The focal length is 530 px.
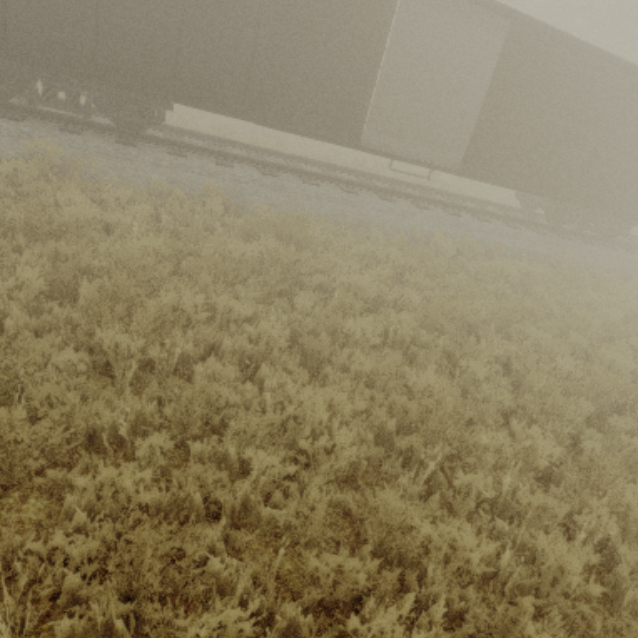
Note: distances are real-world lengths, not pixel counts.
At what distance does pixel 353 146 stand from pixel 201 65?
11.2ft

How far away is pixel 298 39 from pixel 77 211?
18.8 ft

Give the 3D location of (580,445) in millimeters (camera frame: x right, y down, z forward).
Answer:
(3381, 1629, 6501)

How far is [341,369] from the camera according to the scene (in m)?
6.30

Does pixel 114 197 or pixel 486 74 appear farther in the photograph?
pixel 486 74

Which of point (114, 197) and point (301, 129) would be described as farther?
point (301, 129)

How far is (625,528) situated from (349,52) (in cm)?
998

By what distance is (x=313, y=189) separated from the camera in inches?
498

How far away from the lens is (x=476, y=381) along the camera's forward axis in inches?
288

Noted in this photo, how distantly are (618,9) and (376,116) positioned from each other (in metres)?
21.0

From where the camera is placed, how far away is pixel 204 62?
10605 millimetres

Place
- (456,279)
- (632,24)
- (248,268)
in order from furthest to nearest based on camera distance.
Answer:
1. (632,24)
2. (456,279)
3. (248,268)

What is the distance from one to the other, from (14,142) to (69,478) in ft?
26.4

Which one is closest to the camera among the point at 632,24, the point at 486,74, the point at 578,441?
the point at 578,441

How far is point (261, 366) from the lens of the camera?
243 inches

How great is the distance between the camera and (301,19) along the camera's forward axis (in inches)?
418

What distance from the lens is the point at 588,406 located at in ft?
22.9

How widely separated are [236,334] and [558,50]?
11.0 m

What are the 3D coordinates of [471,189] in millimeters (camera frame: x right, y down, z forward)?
(6137, -5126, 20773)

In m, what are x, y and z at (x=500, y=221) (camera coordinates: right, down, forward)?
(5.42, -2.89, 15.40)

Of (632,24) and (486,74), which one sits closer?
(486,74)

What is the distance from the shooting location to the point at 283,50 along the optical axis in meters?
10.8

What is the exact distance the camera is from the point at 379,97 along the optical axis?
49.6 ft
